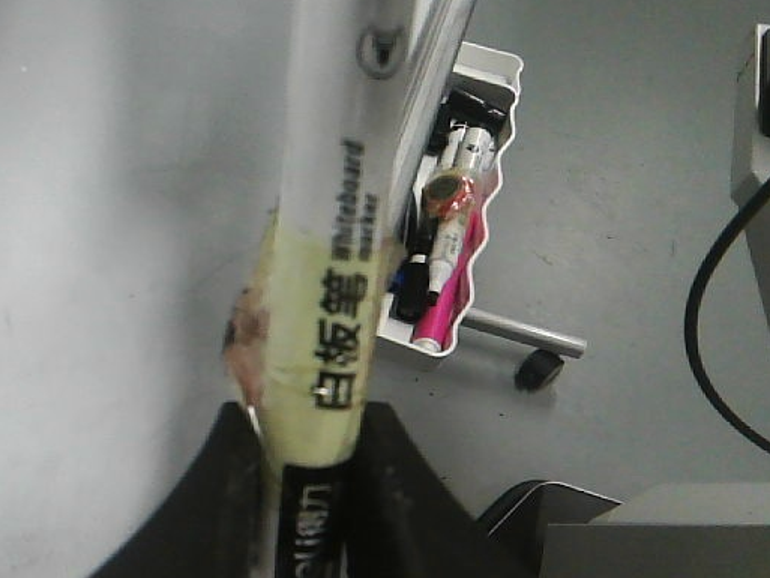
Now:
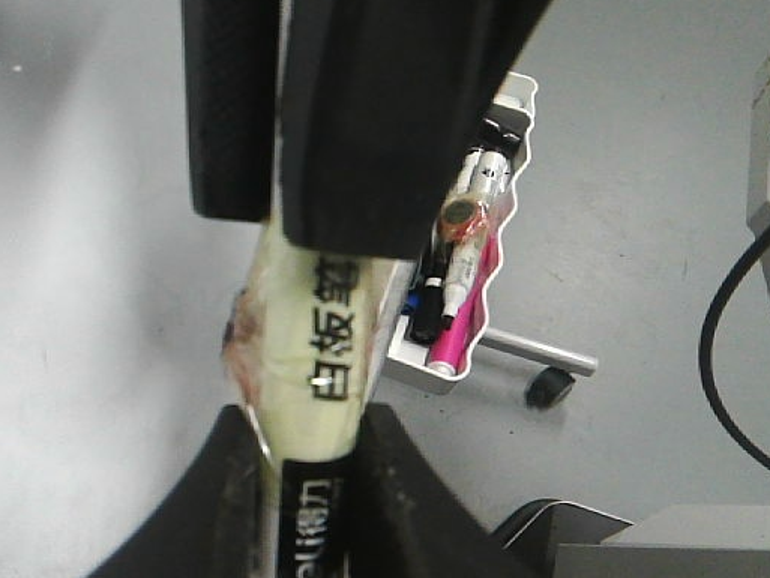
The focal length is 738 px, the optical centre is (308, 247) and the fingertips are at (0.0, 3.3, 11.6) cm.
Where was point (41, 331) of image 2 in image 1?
[3, 293]
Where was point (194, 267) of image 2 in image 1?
[170, 232]
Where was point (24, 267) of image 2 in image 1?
out of view
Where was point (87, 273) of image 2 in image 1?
[52, 235]
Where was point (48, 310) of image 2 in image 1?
[11, 272]
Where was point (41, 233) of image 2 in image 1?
[3, 192]
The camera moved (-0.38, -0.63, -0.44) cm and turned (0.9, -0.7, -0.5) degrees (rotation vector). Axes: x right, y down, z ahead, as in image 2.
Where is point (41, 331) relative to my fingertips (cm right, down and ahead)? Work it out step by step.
Match in image 1: (3, 293)
Lens distortion: small
With the camera's turn undone = (3, 293) rotated by (-0.9, 0.7, 0.5) degrees = (13, 302)
Shift in y = 302 - 331 = -29 px
Pixels from centre = 302 - 247 = 55 px
Depth = (focal length * move down - pixels from centre * move ahead) / shift = (738 * (-0.63) - 55 * (-0.44)) / (-29) = (-464.94 - (-24.2)) / (-29) = -440.74 / (-29) = 15.2 cm
Right of the camera = (x - centre x) * depth / focal length = (41 - 308) * 15.2 / 738 = -5.5 cm
Down from the camera = (y - centre y) * depth / focal length = (331 - 247) * 15.2 / 738 = 1.7 cm
Offset = (right, down, depth) - fingertips = (-5.5, 1.7, 15.2) - (0.0, 3.3, 11.6) = (-5.5, -1.6, 3.6) cm
Would closing now pinch that exact spot? no
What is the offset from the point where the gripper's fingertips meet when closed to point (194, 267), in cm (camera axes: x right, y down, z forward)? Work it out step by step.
Match in image 1: (170, 232)
Lens distortion: small
With the camera's turn undone = (170, 232) rotated by (-0.9, 0.7, 0.5) degrees = (179, 242)
Shift in y = 242 - 267 = -25 px
Pixels from centre = 242 - 247 = -5 px
Depth = (focal length * move down - pixels from centre * move ahead) / shift = (738 * (-0.63) - (-5) * (-0.44)) / (-25) = (-464.94 - 2.2) / (-25) = -467.14 / (-25) = 18.7 cm
Right of the camera = (x - centre x) * depth / focal length = (194 - 308) * 18.7 / 738 = -2.9 cm
Down from the camera = (y - centre y) * depth / focal length = (267 - 247) * 18.7 / 738 = 0.5 cm
Offset = (right, down, depth) - fingertips = (-2.9, 0.5, 18.7) - (0.0, 3.3, 11.6) = (-2.9, -2.8, 7.1) cm
Would closing now pinch that exact spot? no
